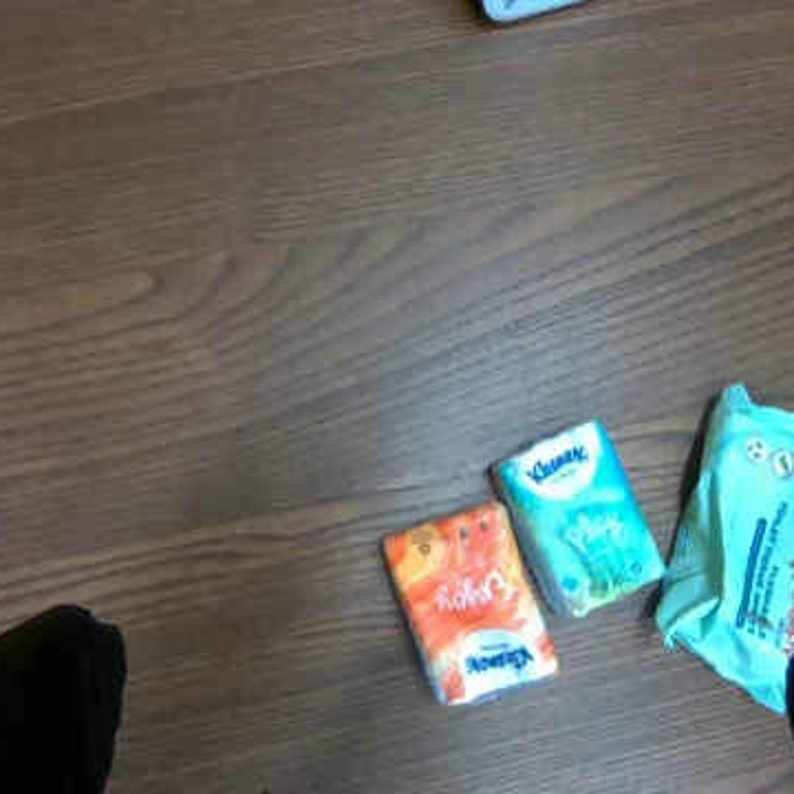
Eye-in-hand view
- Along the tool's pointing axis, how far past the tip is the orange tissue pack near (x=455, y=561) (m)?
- The orange tissue pack near (x=455, y=561): 0.163 meters.
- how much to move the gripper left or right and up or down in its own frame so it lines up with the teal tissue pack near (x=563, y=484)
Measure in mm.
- In the end effector's frame, pointing the fingers straight at the teal tissue pack near (x=563, y=484) calls for a shift of 47 millimeters right and 93 millimeters down.
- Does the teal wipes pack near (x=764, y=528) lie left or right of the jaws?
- Going by the photo, right.
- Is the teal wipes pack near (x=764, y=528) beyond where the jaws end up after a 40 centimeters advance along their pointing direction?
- no
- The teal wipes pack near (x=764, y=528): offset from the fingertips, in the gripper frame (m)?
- Using the gripper's own axes, the move from the fingertips to the teal wipes pack near (x=764, y=528) is 0.137 meters right, 0.117 meters down and 0.186 meters forward.
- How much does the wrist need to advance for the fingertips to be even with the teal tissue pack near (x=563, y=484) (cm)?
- 18.5 centimeters in the pointing direction.
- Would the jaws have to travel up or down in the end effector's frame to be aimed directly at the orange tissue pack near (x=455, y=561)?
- For pointing at the orange tissue pack near (x=455, y=561), the required vertical shift in gripper coordinates is down.
